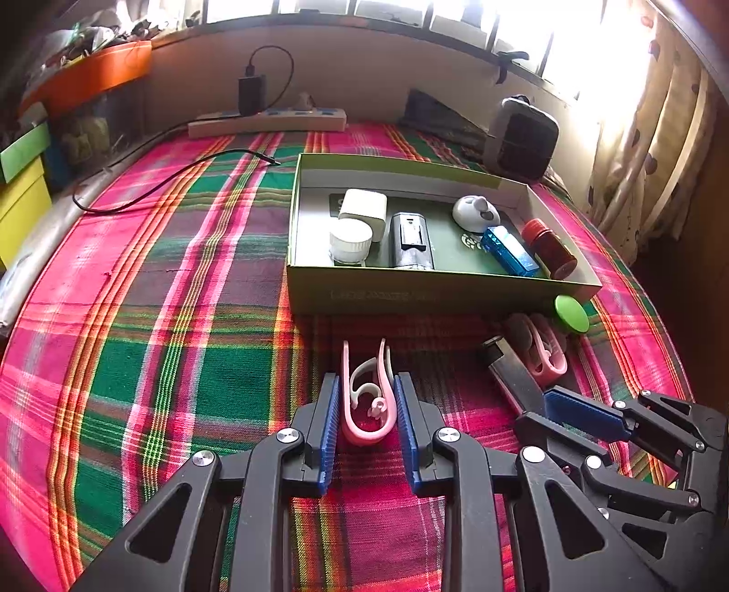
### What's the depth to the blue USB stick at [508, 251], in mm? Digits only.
198

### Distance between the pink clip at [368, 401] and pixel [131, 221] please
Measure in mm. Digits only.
253

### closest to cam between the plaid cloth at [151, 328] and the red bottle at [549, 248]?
plaid cloth

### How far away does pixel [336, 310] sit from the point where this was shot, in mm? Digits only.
150

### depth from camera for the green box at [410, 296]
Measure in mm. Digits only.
149

